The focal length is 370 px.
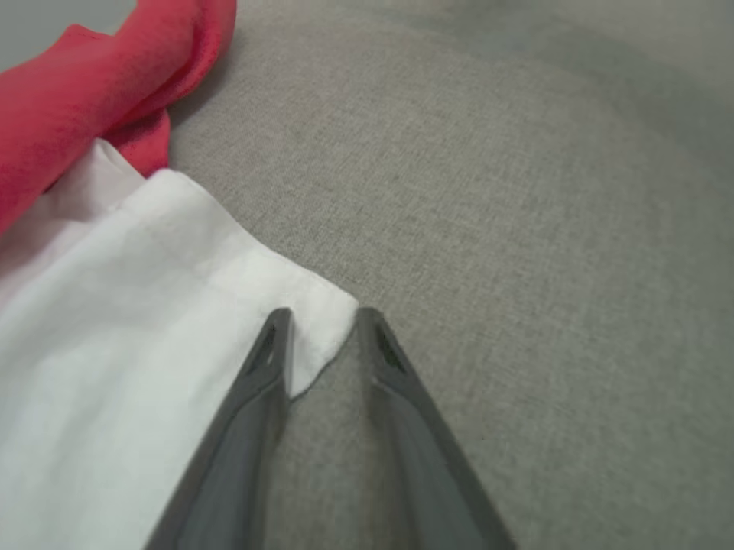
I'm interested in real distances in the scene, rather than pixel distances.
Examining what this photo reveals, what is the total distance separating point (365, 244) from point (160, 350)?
6.5 centimetres

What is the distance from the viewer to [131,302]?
0.090 m

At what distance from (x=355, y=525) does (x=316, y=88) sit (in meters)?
0.168

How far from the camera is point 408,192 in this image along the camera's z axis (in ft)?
0.432

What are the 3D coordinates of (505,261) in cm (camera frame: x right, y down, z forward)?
(4.2, -0.4, 11.9)

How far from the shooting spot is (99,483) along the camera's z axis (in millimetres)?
74

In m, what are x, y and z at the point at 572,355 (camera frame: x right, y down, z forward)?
(0.055, 0.022, 0.104)

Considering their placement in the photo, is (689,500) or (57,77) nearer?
(689,500)

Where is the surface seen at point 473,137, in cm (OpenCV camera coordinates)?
(4.2, -5.5, 15.5)

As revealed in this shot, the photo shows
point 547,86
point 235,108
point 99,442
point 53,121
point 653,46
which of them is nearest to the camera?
point 99,442

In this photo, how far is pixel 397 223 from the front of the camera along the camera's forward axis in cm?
12.3

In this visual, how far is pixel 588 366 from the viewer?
103 millimetres

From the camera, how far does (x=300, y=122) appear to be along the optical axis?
15.2 centimetres

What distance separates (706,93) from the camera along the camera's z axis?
0.203 meters

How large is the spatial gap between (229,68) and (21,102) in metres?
0.105

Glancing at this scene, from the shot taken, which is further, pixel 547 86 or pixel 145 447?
pixel 547 86

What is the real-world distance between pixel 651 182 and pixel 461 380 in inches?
4.88

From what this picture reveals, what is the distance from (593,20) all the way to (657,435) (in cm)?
26.4

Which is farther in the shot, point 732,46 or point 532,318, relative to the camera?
point 732,46

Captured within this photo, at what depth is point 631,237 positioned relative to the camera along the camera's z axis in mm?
134

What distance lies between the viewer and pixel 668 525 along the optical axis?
3.21 inches

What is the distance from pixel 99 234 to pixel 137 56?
0.080 m

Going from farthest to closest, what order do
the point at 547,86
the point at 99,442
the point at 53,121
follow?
the point at 547,86, the point at 53,121, the point at 99,442
